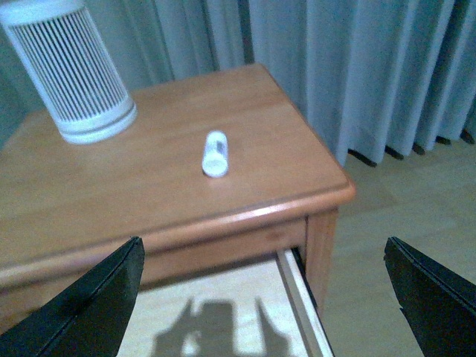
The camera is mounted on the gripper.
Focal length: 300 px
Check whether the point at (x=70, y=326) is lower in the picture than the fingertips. yes
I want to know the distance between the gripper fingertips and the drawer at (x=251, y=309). 0.326 m
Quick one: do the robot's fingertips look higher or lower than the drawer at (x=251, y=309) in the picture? higher
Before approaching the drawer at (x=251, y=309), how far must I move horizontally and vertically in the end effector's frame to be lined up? right 0.009 m and down 0.272 m
